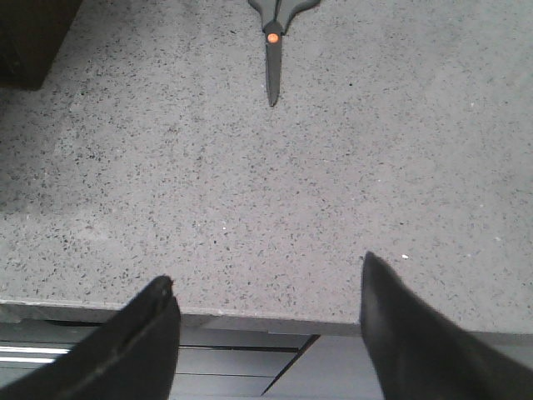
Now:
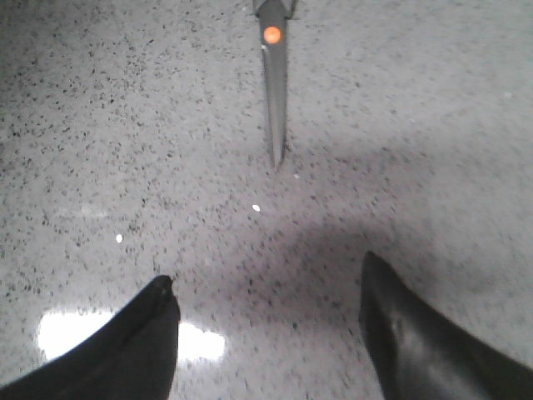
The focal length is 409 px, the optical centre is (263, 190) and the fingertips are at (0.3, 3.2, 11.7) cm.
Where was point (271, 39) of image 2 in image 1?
[272, 40]
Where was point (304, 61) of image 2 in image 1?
[293, 55]
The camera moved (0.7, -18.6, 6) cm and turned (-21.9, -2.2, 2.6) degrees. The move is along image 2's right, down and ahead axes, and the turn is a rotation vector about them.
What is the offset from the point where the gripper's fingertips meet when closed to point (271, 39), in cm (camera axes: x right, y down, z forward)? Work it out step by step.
Match in image 1: (272, 40)
Lens distortion: small
Without the rotation = (272, 40) rotated by (21.9, 2.2, -2.6) degrees = (280, -180)
Parallax in y = -180 - 39 = -219 px
Pixels from centre = -180 - 190 = -370 px
Depth = (focal length * move down - pixels from centre * move ahead) / parallax = (409 * (-18.6) - (-370) * 6) / (-219) = (-7607.4 - (-2220)) / (-219) = -5387.4 / (-219) = 24.6 cm
Right of the camera = (x - centre x) * depth / focal length = (271 - 263) * 24.6 / 409 = 0.5 cm
Down from the camera = (y - centre y) * depth / focal length = (39 - 190) * 24.6 / 409 = -9.1 cm
From the fingertips = (right, down, depth) - fingertips = (0.5, -9.1, 24.6) - (0.3, 3.2, 11.7) = (0.2, -12.3, 12.9) cm
Is that point where the fingertips would close? no
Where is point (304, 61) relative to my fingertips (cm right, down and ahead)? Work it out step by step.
Match in image 1: (293, 55)
Lens distortion: small
Without the rotation = (293, 55) rotated by (21.9, 2.2, -2.6) degrees = (306, -158)
Parallax in y = -158 - 61 = -219 px
Pixels from centre = -158 - 190 = -348 px
Depth = (focal length * move down - pixels from centre * move ahead) / parallax = (409 * (-18.6) - (-348) * 6) / (-219) = (-7607.4 - (-2088)) / (-219) = -5519.4 / (-219) = 25.2 cm
Right of the camera = (x - centre x) * depth / focal length = (304 - 263) * 25.2 / 409 = 2.5 cm
Down from the camera = (y - centre y) * depth / focal length = (61 - 190) * 25.2 / 409 = -7.9 cm
From the fingertips = (right, down, depth) - fingertips = (2.5, -7.9, 25.2) - (0.3, 3.2, 11.7) = (2.2, -11.1, 13.5) cm
Is that point where the fingertips would close? no
